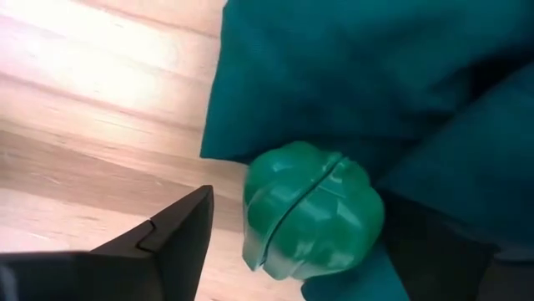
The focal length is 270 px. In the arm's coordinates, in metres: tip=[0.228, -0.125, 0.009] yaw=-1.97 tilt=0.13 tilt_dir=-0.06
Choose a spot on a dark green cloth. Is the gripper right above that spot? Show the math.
Dark green cloth: at (351, 75)
Going straight down, the gripper lands at: (291, 199)
Error right in the image ≈ 0.018 m
Error up in the image ≈ 0.047 m
Image right, in the arm's axes = (cos(yaw), sin(yaw)) = (cos(-1.97), sin(-1.97)) = (-0.389, -0.921)
Image up, in the arm's axes = (-sin(yaw), cos(yaw)) = (0.921, -0.389)
Move = error right × image right + error up × image up = 0.018 × (-0.389, -0.921) + 0.047 × (0.921, -0.389) = (0.036, -0.035) m
Target = tip + move = (0.228, -0.125) + (0.036, -0.035) = (0.264, -0.160) m
Length of the move = √(0.036² + (-0.035)²) = 0.050 m
Lined up (within 0.02 m)? 0.050 ≥ 0.02, so no
